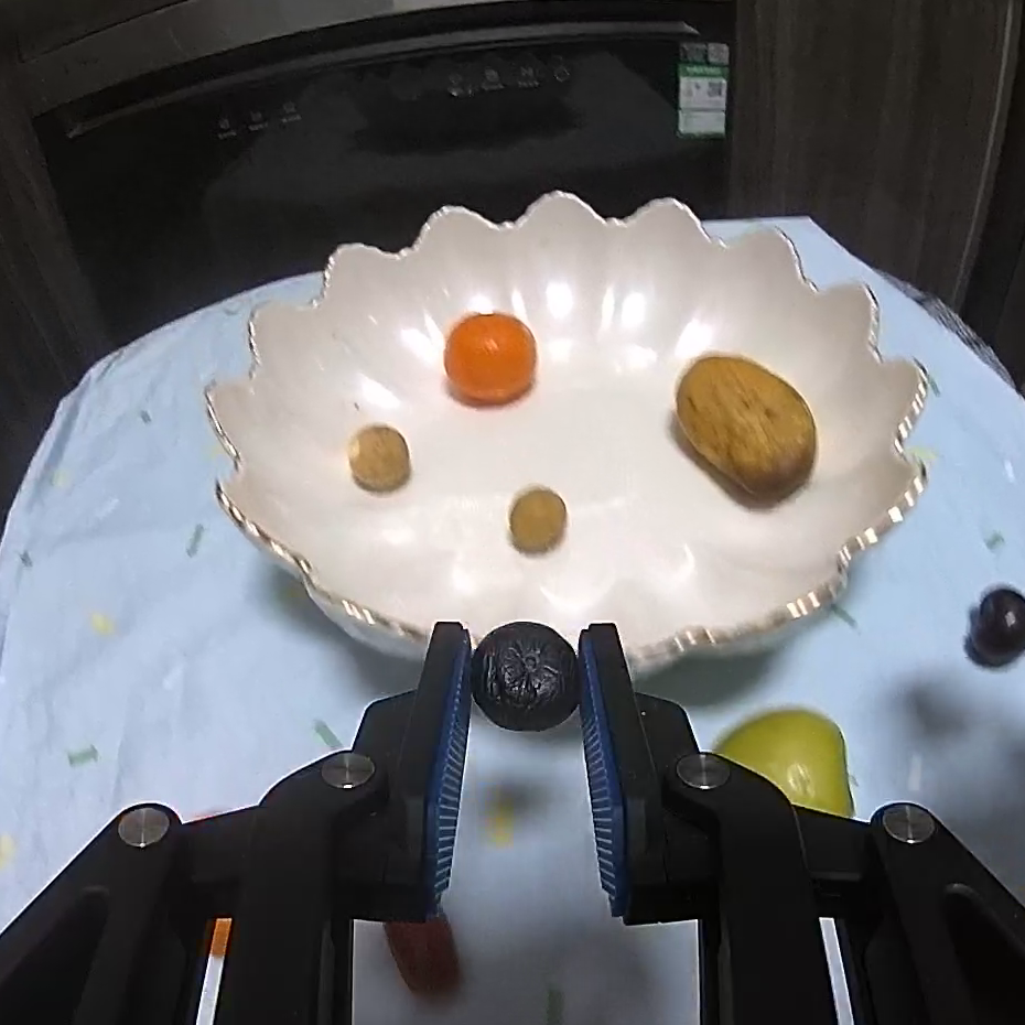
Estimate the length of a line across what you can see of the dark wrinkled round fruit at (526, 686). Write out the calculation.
Physical size ≈ 2.0 cm
Edge pixels: (526, 623), (526, 732)
Size in pixels = 732 − 623 = 109 px
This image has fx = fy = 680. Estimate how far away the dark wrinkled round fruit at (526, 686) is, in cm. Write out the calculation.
Distance from the camera = focal length × physical size ÷ size in pixels = 680 × 2.0 ÷ 109 = 12.5 cm
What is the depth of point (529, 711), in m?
0.114
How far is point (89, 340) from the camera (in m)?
0.541
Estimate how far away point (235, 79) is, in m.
0.423
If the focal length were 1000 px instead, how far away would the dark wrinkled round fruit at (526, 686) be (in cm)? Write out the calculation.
Distance from the camera = focal length × physical size ÷ size in pixels = 1000 × 2.0 ÷ 109 = 18.3 cm
